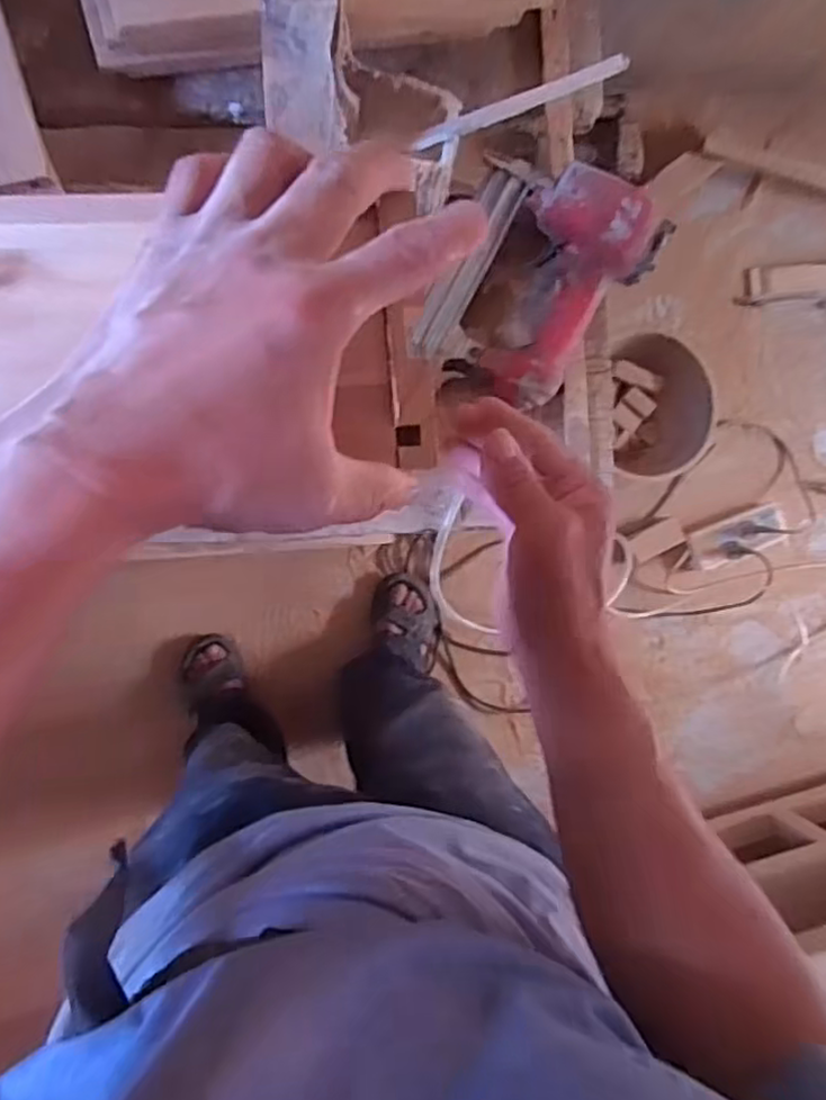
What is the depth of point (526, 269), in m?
0.61
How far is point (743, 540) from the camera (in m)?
1.42
